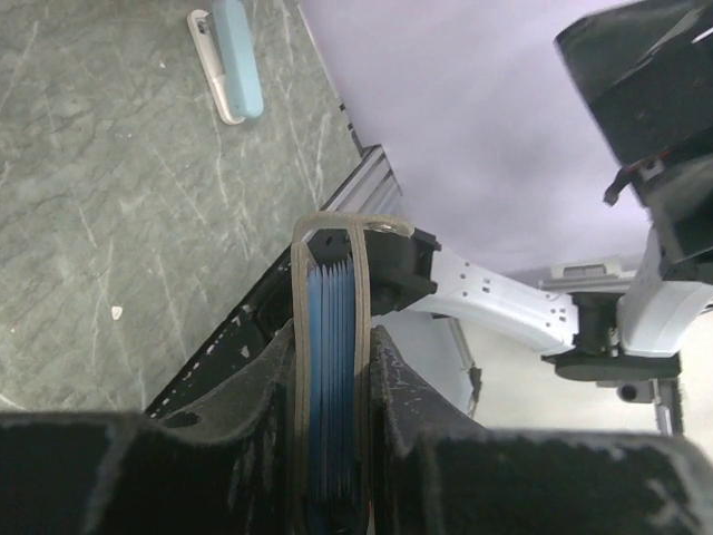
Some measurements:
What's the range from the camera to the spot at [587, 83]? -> About 20.7 cm from the camera.
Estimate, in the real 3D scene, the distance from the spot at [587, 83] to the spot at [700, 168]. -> About 6.8 cm apart.
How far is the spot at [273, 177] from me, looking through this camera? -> Estimated at 52.9 cm.
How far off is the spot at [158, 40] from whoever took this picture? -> The camera is 41.9 cm from the spot at [158, 40].
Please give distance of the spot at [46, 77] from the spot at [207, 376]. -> Close to 25.9 cm.
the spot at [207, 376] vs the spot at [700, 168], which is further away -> Farther: the spot at [207, 376]
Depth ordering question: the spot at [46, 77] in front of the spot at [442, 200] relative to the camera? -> yep
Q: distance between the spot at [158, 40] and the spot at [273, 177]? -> Estimated: 16.9 cm.
